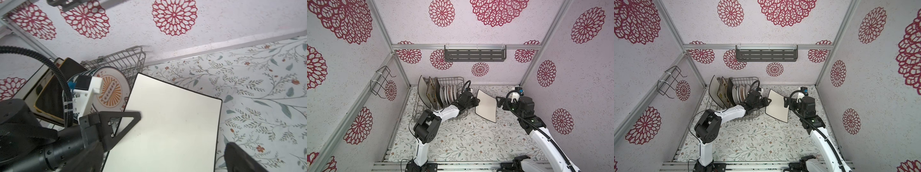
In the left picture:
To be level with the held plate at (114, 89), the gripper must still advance 34.9 centimetres.
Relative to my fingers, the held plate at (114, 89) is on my left.
